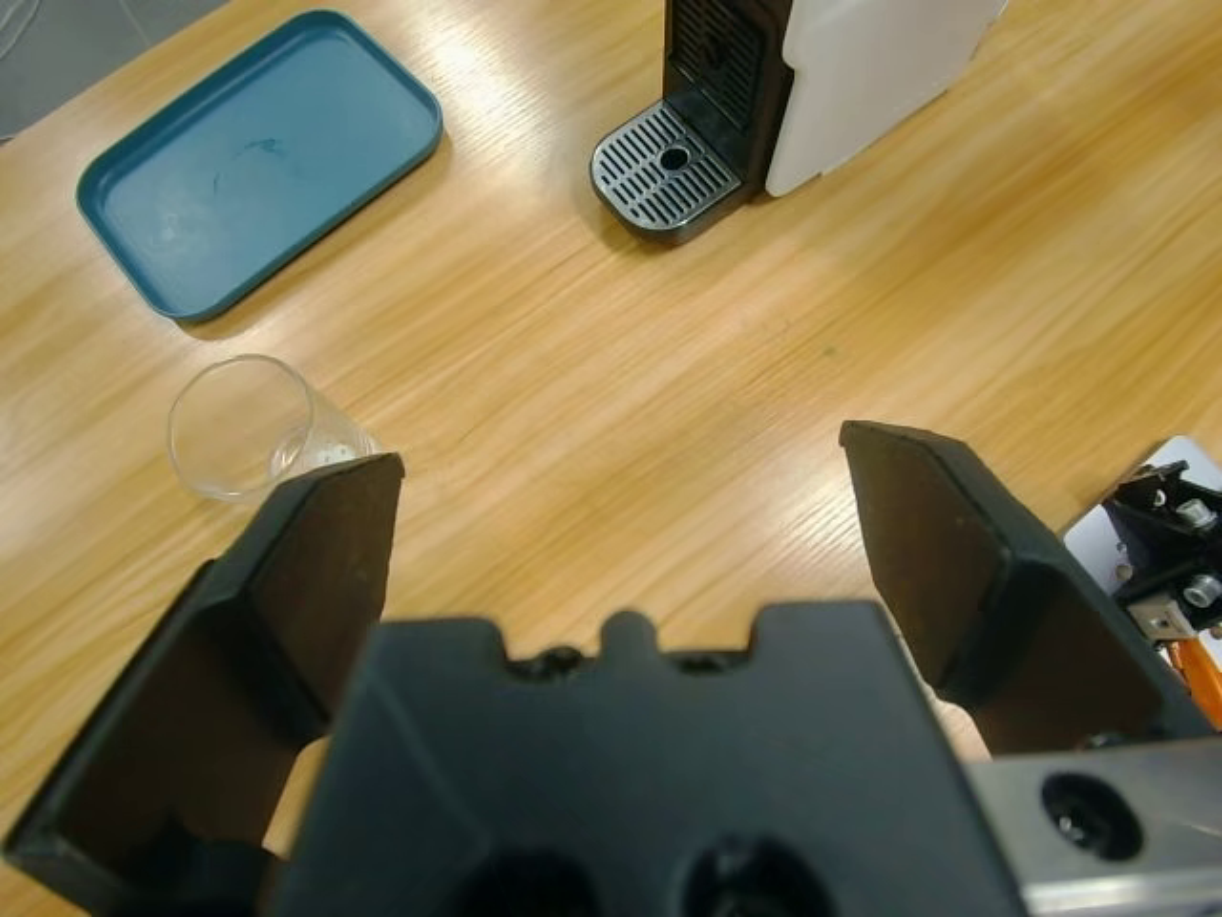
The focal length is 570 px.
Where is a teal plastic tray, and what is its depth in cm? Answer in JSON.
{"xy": [260, 157], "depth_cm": 40.1}
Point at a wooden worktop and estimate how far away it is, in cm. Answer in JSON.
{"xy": [631, 402], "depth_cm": 35.8}
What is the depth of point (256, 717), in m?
0.079
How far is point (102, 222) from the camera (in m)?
0.393
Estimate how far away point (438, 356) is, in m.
0.368
